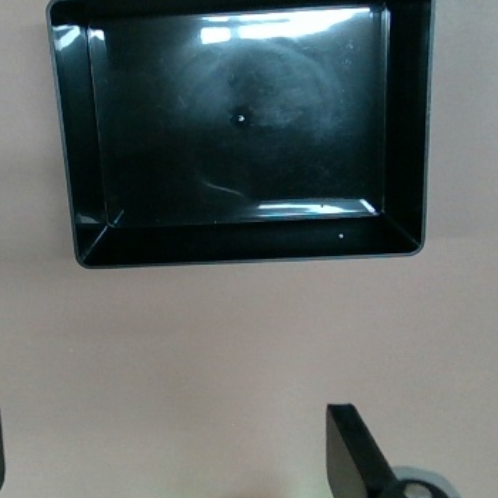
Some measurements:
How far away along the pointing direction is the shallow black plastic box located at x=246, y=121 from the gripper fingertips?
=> 0.426 m
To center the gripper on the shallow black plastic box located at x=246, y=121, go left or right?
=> Right
